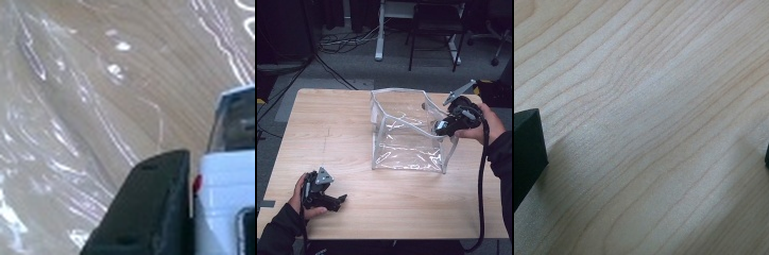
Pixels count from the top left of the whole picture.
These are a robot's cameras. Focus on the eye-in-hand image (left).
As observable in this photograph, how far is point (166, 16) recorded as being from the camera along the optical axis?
0.295 metres

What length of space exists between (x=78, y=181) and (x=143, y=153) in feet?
0.113

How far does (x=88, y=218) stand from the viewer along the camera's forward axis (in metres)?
0.275

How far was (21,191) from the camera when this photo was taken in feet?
0.942

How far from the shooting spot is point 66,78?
0.971 feet

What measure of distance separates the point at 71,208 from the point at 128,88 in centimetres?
6.7

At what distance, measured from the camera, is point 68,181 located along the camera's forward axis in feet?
0.928

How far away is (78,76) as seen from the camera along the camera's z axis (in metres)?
0.295

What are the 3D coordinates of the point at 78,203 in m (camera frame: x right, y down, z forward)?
(-0.022, 0.038, 0.278)

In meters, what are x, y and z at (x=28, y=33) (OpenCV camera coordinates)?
(-0.049, -0.048, 0.304)

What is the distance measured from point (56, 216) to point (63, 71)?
75 mm

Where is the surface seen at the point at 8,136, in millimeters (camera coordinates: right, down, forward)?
(-57, 5, 296)

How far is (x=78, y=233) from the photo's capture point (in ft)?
0.900

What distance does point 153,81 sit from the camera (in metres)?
0.288

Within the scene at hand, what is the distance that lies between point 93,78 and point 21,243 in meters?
0.090

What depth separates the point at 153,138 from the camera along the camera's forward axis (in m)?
0.280
